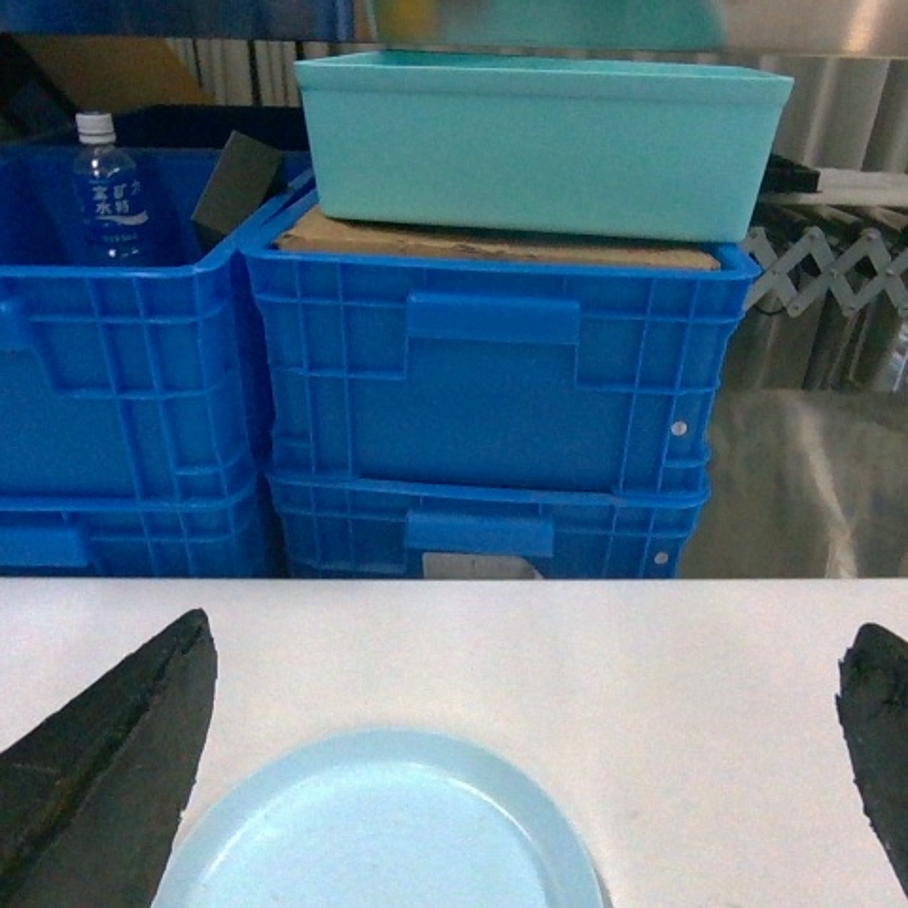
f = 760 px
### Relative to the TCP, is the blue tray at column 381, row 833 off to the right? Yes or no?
no

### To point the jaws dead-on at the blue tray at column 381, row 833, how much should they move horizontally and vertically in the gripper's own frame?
48mm left; 255mm down

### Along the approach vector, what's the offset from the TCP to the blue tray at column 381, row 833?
approx. 144mm

